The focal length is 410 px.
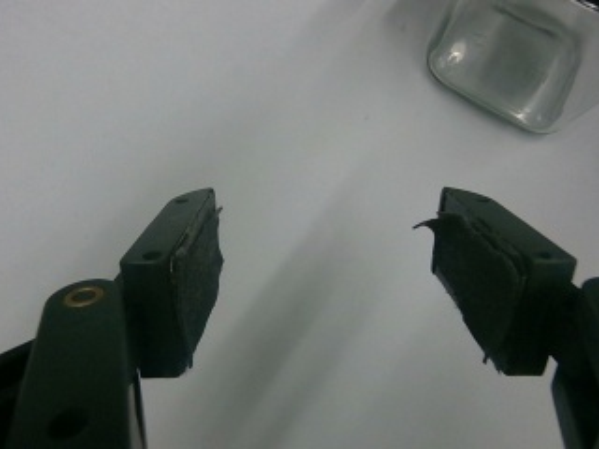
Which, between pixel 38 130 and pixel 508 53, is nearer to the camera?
pixel 38 130

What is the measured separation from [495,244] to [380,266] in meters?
0.09

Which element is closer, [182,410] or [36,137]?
[182,410]

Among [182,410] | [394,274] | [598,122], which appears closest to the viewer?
[182,410]

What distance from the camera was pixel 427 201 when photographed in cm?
17.5

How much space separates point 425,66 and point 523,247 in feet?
0.47

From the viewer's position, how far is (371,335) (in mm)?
157

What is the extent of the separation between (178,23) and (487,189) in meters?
0.16

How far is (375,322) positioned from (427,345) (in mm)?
22

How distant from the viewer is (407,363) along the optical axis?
0.15m

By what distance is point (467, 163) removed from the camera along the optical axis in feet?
0.59

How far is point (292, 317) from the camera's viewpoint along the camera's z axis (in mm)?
156

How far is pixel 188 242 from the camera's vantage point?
0.266 ft

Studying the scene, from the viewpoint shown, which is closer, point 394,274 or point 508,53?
point 394,274

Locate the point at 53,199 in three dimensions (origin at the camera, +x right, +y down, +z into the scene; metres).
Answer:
(-0.097, -0.010, 0.159)

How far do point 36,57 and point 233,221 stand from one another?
0.11m

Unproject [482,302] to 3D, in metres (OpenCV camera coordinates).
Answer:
(0.038, 0.016, 0.084)

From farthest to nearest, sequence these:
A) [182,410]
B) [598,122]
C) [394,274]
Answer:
[598,122] > [394,274] > [182,410]

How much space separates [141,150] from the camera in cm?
16.8

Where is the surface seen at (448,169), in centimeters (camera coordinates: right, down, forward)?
(6.6, -2.4, 18.0)

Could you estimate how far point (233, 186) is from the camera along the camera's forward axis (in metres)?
0.17

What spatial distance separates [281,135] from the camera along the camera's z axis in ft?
0.58

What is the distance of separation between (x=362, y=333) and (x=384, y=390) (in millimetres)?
22
